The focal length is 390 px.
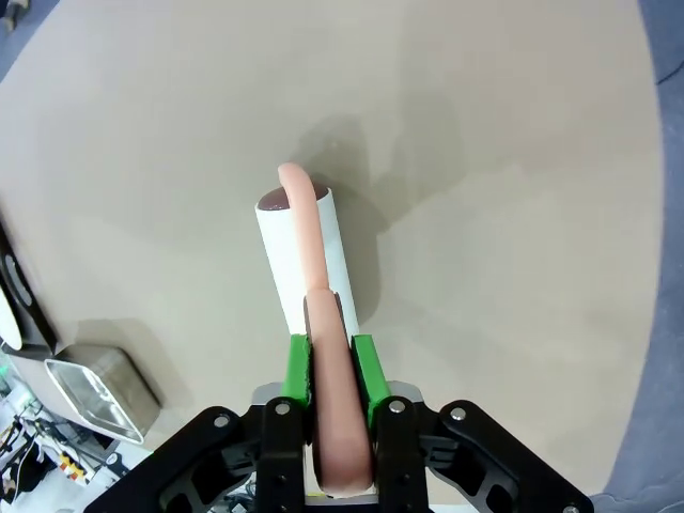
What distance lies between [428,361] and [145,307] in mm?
276

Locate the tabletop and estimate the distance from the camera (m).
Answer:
(481, 159), 0.197 m

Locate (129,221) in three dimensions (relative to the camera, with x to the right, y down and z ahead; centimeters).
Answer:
(-18.9, -3.6, 30.8)

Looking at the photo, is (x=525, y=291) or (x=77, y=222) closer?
(x=525, y=291)

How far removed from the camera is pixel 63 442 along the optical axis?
1.555 meters

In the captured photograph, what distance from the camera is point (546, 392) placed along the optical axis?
25.2cm

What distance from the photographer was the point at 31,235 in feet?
1.279

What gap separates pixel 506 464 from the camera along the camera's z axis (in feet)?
0.270

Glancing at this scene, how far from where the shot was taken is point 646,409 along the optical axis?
0.228 meters

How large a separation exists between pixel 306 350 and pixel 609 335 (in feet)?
0.683

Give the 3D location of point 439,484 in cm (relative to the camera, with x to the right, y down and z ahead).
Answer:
(9.8, 22.5, 33.9)

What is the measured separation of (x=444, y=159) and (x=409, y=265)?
0.071m

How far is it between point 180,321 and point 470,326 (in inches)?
10.25

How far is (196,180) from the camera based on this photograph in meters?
0.263

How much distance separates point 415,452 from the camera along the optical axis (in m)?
0.088

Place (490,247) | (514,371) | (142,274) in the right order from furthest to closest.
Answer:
(142,274), (514,371), (490,247)

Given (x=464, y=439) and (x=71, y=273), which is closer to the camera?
(x=464, y=439)

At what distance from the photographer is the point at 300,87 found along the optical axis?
0.209 meters
